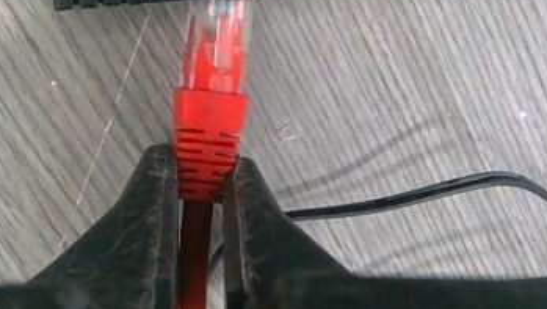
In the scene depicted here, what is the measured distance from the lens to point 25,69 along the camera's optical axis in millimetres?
136

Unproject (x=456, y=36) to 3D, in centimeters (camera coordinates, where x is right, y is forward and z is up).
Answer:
(4.4, 16.5, 2.9)

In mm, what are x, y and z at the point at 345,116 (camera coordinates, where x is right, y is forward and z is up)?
(17, 162, 9)

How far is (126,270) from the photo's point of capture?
0.274 ft

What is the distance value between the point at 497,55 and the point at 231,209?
9.2cm

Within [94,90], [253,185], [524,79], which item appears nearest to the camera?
[253,185]

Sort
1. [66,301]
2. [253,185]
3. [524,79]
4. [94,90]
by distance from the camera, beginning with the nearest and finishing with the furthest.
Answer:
[66,301] < [253,185] < [94,90] < [524,79]

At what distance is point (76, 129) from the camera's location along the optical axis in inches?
5.62

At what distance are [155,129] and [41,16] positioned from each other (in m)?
0.034

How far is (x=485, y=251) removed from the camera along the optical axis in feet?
0.605

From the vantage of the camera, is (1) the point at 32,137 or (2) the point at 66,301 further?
(1) the point at 32,137

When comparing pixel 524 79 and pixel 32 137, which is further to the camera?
pixel 524 79

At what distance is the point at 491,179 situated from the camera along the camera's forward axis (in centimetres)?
17.9

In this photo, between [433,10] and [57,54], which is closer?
[57,54]

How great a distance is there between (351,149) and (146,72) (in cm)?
5.3

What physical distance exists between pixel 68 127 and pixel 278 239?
0.216 ft

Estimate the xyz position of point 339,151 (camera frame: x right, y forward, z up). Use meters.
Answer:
(0.015, 0.163, 0.001)

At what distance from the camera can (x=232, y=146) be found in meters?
0.130

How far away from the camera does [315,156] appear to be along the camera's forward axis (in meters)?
0.162

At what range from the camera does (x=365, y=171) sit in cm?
16.7

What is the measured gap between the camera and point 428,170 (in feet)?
0.566

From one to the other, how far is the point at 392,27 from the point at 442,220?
5.2 centimetres

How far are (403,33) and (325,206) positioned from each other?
0.045 metres
